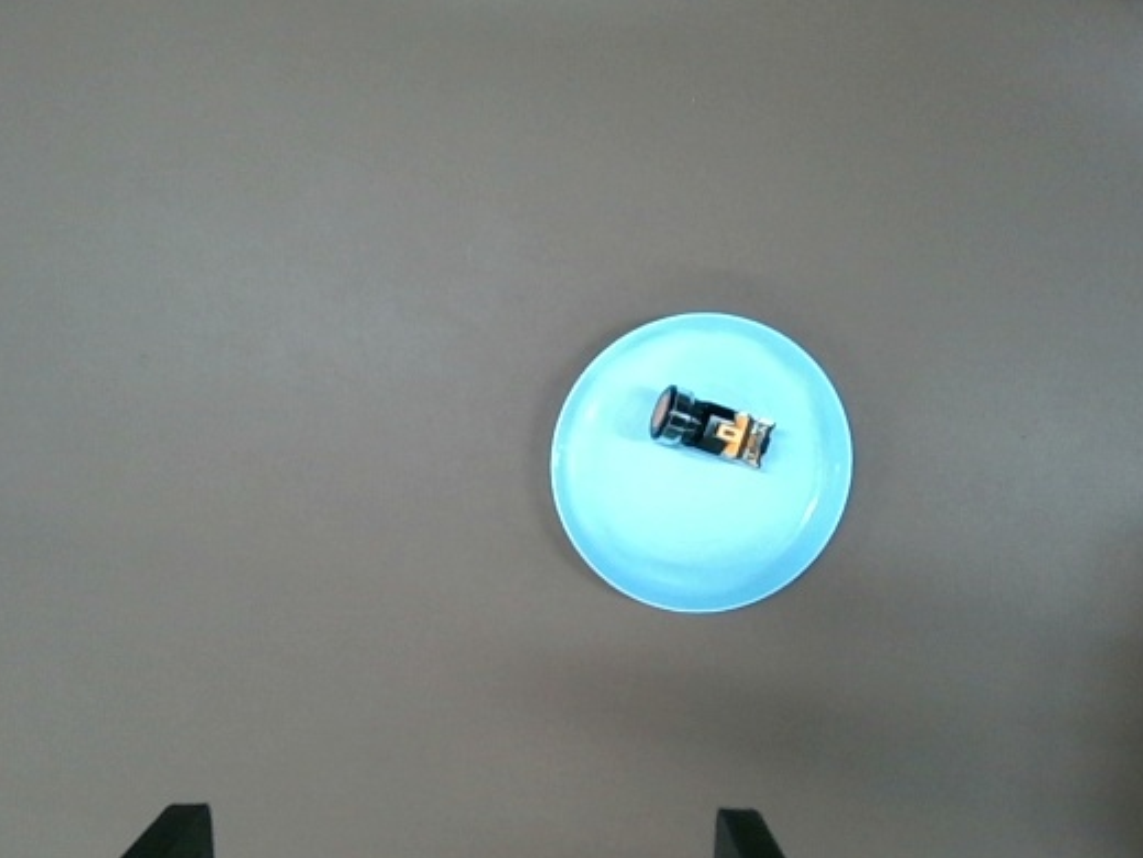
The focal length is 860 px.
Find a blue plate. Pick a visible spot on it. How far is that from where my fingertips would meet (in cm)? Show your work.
Where the fingertips would meet: pixel (463, 855), depth: about 16.4 cm
Blue plate: pixel (682, 529), depth: about 54.7 cm
Ahead = object depth - fingertip depth = 54.7 - 16.4 = 38.3 cm
Right of the fingertips: about 11.7 cm
Down from the fingertips: about -6.5 cm
Straight-line distance = sqrt(ahead^2 + right^2 + down^2) = sqrt(38.3^2 + 11.7^2 + (-6.5)^2) = 40.6 cm
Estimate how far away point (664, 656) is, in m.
0.56
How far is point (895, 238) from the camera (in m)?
0.53
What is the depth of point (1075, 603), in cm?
54.3
